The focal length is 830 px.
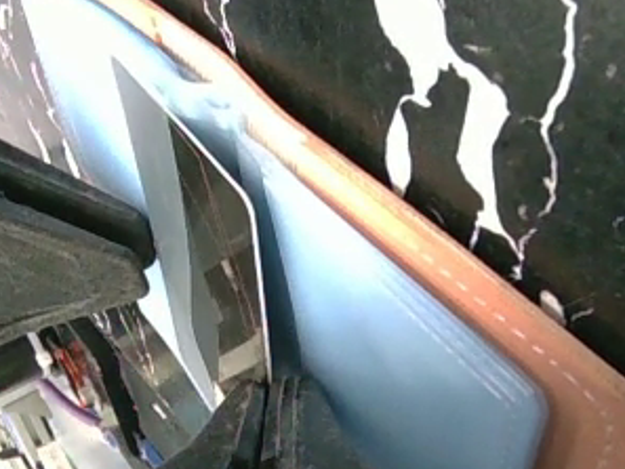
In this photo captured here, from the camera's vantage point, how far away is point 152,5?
139 millimetres

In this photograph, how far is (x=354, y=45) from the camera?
0.101 m

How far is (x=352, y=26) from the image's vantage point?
10.0 cm

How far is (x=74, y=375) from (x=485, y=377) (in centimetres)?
35.6

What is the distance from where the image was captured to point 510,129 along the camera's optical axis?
0.084 metres

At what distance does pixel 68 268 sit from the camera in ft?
0.560

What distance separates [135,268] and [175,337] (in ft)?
0.074

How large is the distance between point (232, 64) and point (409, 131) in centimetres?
3.8

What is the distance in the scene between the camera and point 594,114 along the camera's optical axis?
0.243ft

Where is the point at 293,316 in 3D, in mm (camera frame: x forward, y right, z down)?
(130, -3, 13)

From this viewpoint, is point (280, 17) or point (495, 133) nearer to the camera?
point (495, 133)

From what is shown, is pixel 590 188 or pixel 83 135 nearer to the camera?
pixel 590 188

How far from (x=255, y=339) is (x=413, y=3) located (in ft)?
0.247

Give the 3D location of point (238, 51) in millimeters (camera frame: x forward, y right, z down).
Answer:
(128, -11, -28)

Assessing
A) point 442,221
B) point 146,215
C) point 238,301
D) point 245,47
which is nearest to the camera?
point 442,221

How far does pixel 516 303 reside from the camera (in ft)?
0.295

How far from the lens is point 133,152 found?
159 mm

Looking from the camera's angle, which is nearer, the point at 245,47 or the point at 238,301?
the point at 245,47

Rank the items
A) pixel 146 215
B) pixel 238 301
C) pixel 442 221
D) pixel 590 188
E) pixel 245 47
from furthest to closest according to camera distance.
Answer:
pixel 146 215 > pixel 238 301 > pixel 245 47 > pixel 442 221 > pixel 590 188

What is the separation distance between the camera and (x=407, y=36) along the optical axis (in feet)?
0.303

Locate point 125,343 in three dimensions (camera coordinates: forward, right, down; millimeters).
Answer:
(304, -69, 41)

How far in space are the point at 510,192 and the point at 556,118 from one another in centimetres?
1.2

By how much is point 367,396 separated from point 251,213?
32 millimetres
